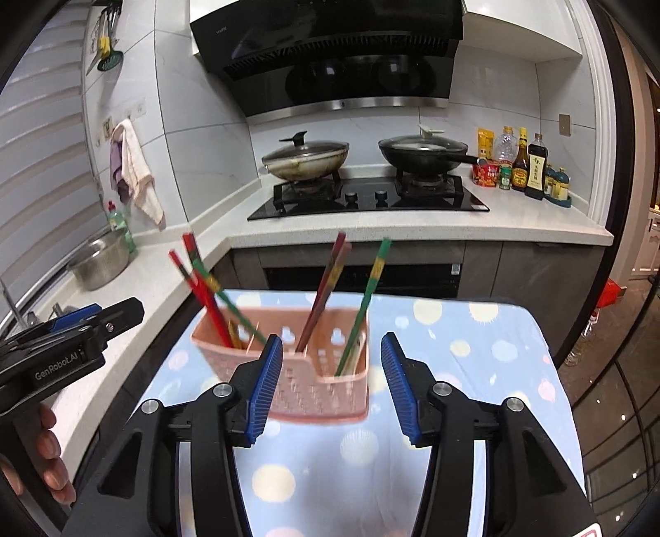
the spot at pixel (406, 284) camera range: 0.722 metres
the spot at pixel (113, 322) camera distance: 0.111 metres
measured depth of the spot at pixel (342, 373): 0.270 metres
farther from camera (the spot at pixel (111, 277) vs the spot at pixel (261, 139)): the spot at pixel (261, 139)
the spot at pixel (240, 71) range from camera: 0.695 metres
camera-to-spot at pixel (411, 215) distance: 0.660 metres
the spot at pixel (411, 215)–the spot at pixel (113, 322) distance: 0.679 metres
